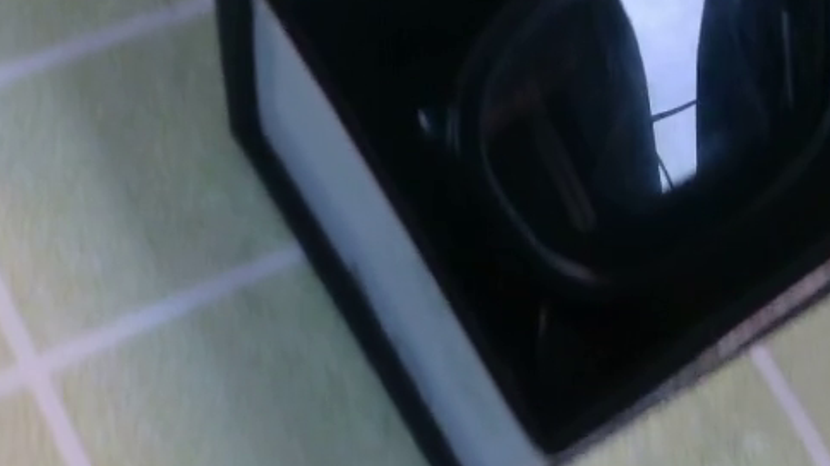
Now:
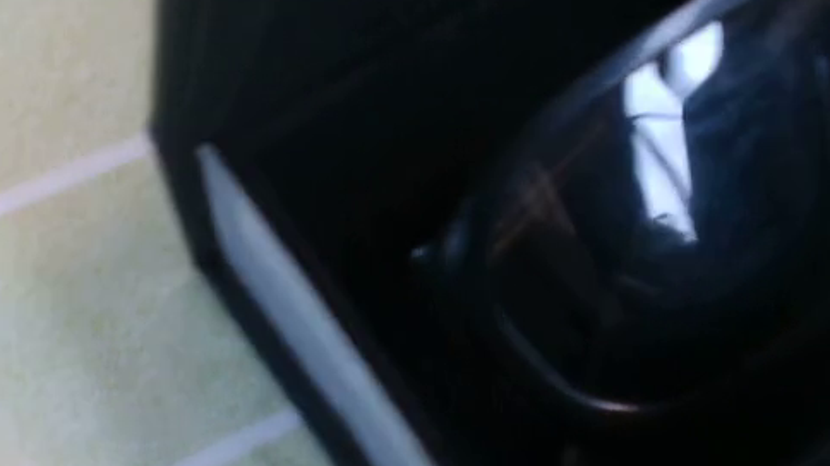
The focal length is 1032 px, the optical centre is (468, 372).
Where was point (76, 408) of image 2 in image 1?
[86, 245]
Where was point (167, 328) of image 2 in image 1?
[167, 180]
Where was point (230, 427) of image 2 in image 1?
[222, 268]
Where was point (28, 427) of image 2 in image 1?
[43, 259]
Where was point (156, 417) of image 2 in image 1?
[157, 256]
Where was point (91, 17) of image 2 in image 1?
out of view
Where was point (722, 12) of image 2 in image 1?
out of view
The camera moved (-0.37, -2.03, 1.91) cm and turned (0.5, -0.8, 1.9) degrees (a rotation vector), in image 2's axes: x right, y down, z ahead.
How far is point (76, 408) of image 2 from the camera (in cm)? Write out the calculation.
Match in image 1: (86, 245)
Lens distortion: small
Without the rotation = (86, 245) rotated by (-0.5, 0.8, -1.9) degrees = (99, 267)
Shift in y = 267 − 408 = -141 px
Pixels from centre = 267 − 372 = -105 px
Depth = (focal length × move down − pixels from centre × move ahead) / shift = (1032 × (-2.03) − (-105) × 1.91) / (-141) = (-2094.96 − (-200.55)) / (-141) = -1894.41 / (-141) = 13.4 cm
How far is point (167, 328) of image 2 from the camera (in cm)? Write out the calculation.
Match in image 1: (167, 180)
Lens distortion: small
Without the rotation = (167, 180) rotated by (-0.5, 0.8, -1.9) degrees = (177, 200)
Shift in y = 200 − 328 = -128 px
Pixels from centre = 200 − 372 = -172 px
Depth = (focal length × move down − pixels from centre × move ahead) / shift = (1032 × (-2.03) − (-172) × 1.91) / (-128) = (-2094.96 − (-328.52)) / (-128) = -1766.44 / (-128) = 13.8 cm
